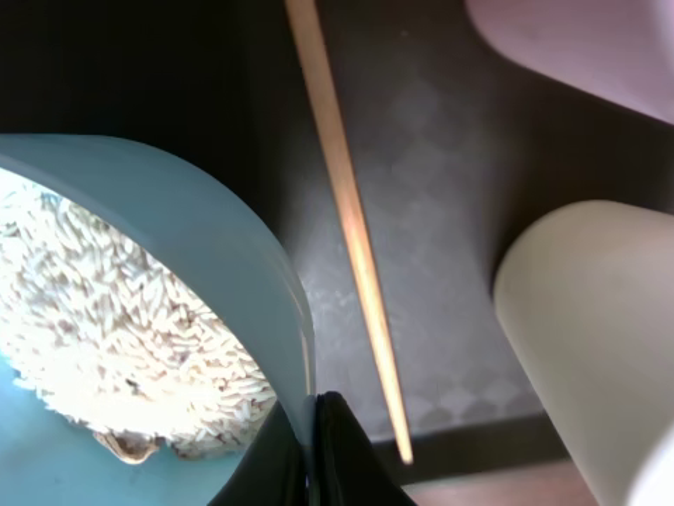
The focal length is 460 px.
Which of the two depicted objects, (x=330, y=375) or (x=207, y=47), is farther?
(x=330, y=375)

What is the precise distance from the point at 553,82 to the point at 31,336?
0.533ft

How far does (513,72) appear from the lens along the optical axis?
13.5 cm

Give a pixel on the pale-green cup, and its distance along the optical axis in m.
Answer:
[625,338], 0.095 m

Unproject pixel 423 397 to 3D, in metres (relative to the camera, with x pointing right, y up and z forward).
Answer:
(0.034, -0.056, 0.181)

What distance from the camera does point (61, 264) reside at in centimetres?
11.0

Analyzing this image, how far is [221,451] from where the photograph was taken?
126 mm

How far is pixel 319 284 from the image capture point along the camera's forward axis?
15.6 centimetres

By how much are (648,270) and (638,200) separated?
2.56 inches

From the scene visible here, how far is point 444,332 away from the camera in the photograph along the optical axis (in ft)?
0.556

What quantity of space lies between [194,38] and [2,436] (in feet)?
0.380

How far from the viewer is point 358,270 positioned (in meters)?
0.155

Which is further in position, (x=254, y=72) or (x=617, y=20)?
(x=254, y=72)

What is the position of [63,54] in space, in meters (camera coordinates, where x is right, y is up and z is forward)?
(-0.074, 0.054, 0.118)

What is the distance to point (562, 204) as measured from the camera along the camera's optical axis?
15.4 cm

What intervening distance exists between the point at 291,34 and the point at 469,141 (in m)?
0.061

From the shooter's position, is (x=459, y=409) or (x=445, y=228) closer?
(x=445, y=228)

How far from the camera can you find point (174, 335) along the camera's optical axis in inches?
4.61
